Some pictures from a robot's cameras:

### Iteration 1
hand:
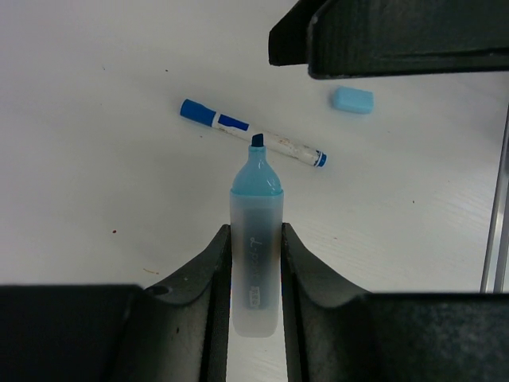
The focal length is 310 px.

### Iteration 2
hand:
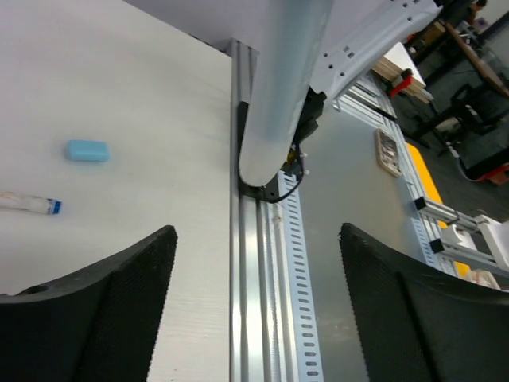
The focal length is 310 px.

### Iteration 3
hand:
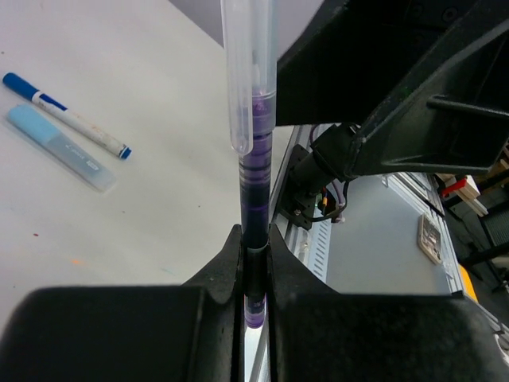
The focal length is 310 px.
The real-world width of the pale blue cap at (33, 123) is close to 2.4 centimeters.
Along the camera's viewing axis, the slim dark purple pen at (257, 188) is 9.6 centimeters out.
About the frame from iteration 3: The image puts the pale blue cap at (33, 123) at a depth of 31.3 centimeters.
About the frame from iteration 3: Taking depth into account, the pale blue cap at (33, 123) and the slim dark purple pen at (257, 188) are 32.3 centimeters apart.
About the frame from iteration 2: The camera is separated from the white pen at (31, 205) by 29.5 centimeters.
